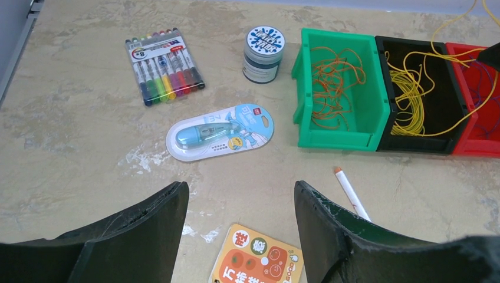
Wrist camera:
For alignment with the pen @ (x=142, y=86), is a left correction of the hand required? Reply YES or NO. YES
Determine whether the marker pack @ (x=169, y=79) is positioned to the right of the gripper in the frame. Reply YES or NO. NO
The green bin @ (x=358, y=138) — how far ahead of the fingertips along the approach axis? 17.4cm forward.
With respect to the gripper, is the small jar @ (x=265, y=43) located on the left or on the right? Right.
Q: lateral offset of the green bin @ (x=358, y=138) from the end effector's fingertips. It comes to 16.2cm to the right.
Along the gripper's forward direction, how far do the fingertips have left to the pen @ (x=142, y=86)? It's 25.9cm.
